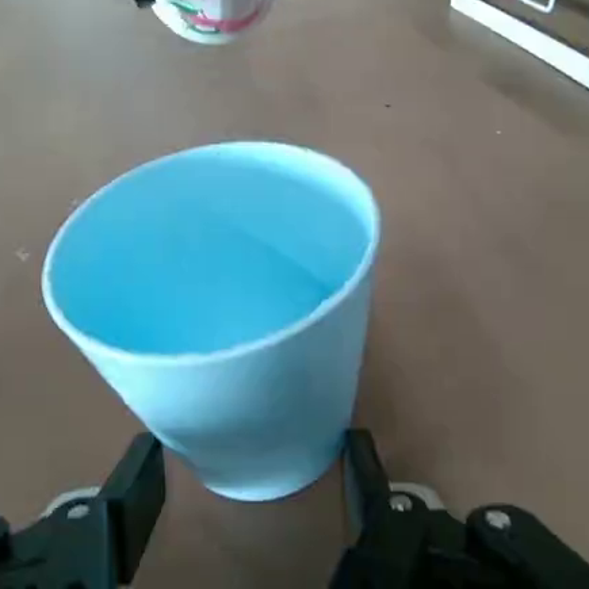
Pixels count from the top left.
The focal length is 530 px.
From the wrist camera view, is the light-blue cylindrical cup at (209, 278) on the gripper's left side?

Yes

